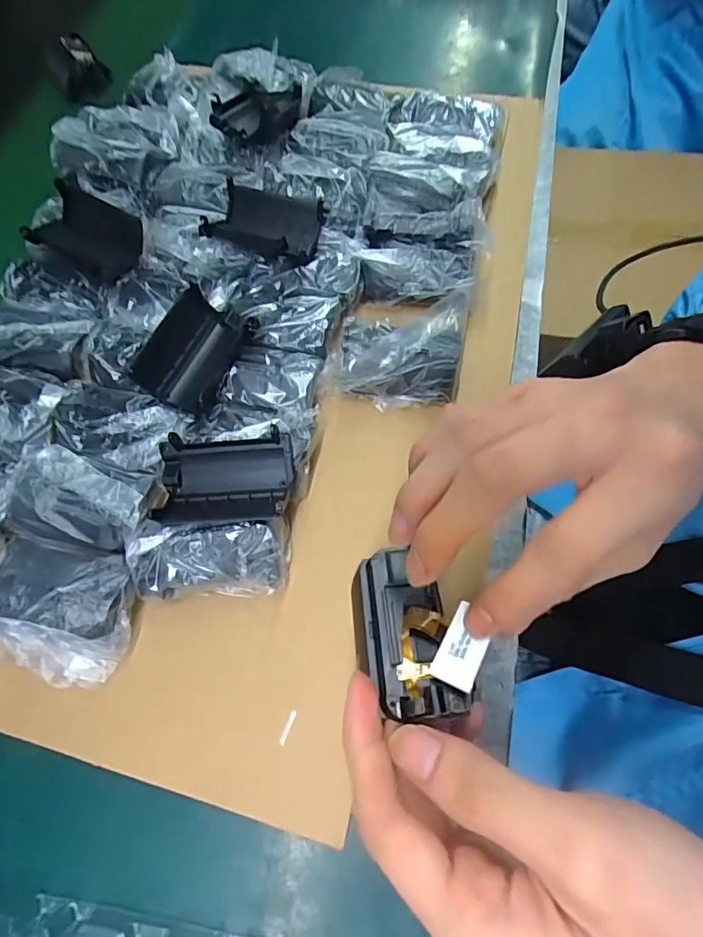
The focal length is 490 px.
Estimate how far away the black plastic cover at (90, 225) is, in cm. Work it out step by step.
Endpoints: (23, 227), (116, 282)
Physical size ≈ 7.2 cm
Apparent size = √((116 − 23)² + (282 − 227)²) = 108 px
Distance from the camera = focal length × physical size ÷ apparent size = 490 × 7.2 ÷ 108 = 32.7 cm
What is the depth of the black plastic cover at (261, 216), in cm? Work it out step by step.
Endpoints: (201, 221), (317, 249)
Physical size ≈ 7.8 cm
Apparent size = √((317 − 201)² + (249 − 221)²) = 119 px
Distance from the camera = focal length × physical size ÷ apparent size = 490 × 7.8 ÷ 119 = 32.1 cm
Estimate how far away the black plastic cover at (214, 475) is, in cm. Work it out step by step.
Endpoints: (162, 481), (295, 472)
Physical size ≈ 7.1 cm
Apparent size = √((295 − 162)² + (481 − 472)²) = 133 px
Distance from the camera = focal length × physical size ÷ apparent size = 490 × 7.1 ÷ 133 = 26.2 cm
